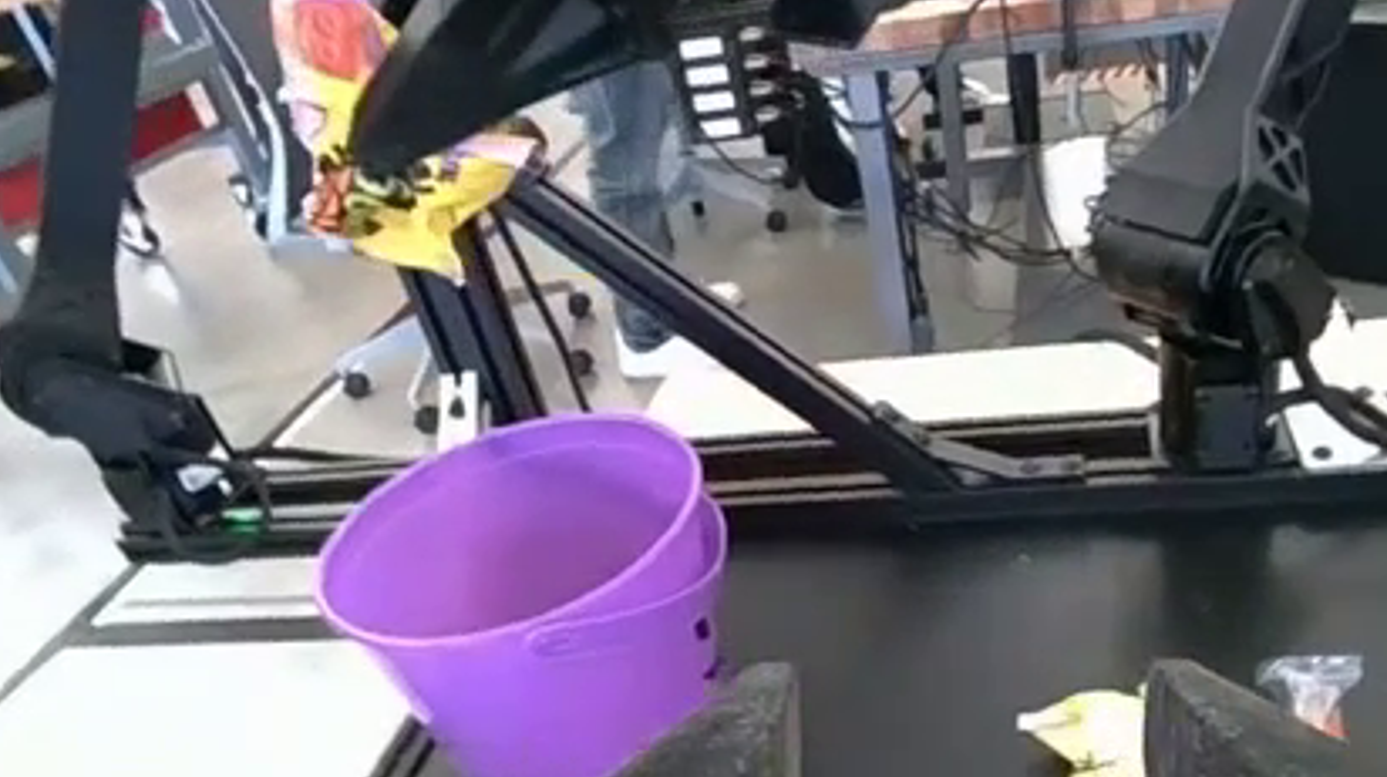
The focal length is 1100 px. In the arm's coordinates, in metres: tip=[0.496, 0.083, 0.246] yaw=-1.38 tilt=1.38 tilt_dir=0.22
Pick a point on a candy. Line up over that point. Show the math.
Candy: at (483, 186)
Where the gripper would land: below the picture
Error right in the picture ≈ -0.099 m
Error up in the picture ≈ 0.184 m
Picture right, in the arm's axes = (cos(yaw), sin(yaw)) = (cos(-1.38), sin(-1.38)) = (0.190, -0.982)
Picture up, in the arm's axes = (-sin(yaw), cos(yaw)) = (0.982, 0.190)
Move = error right × picture right + error up × picture up = -0.099 × (0.190, -0.982) + 0.184 × (0.982, 0.190) = (0.162, 0.132) m
Target = tip + move = (0.496, 0.083) + (0.162, 0.132) = (0.658, 0.215) m
Distance to move = √(0.162² + 0.132²) = 0.209 m
Lined up already (within 0.02 m)? 0.209 ≥ 0.02, so no
